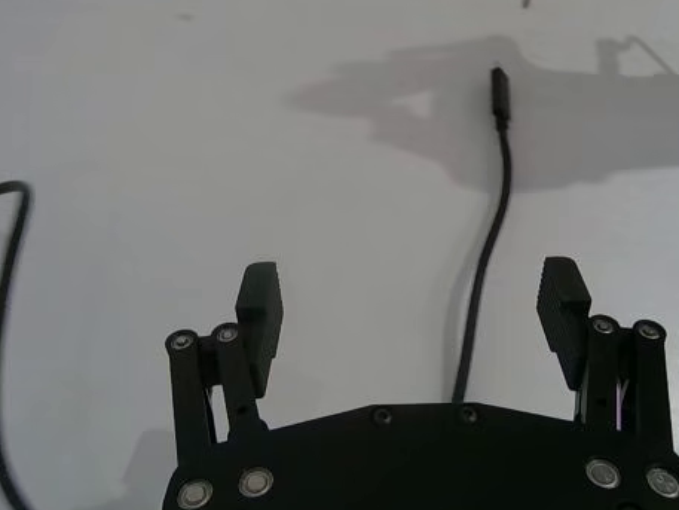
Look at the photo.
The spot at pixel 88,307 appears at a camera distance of 0.343 m.
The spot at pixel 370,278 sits 0.322 m from the camera.
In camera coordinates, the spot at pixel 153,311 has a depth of 0.337 m.
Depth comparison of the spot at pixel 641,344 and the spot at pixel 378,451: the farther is the spot at pixel 641,344.
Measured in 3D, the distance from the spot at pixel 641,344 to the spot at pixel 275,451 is 0.094 m.
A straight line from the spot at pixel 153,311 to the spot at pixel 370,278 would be 0.123 m long.
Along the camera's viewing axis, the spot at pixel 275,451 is 0.115 m out.
